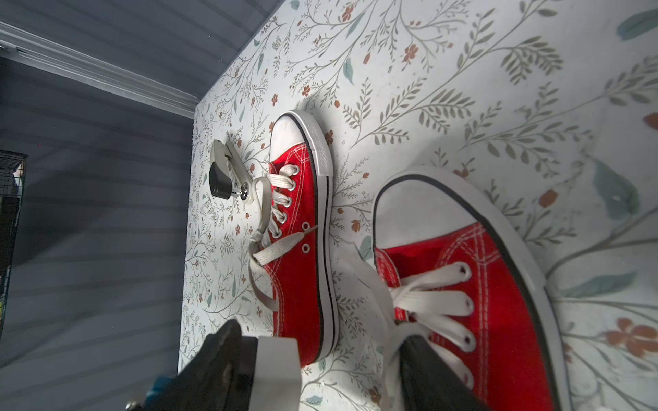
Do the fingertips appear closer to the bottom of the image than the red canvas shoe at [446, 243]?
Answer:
yes
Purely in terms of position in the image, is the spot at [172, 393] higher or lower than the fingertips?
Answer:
lower
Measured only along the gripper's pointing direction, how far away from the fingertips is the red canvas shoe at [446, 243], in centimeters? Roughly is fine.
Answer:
6 cm
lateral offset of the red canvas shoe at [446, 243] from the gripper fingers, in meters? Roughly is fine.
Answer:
0.08 m right
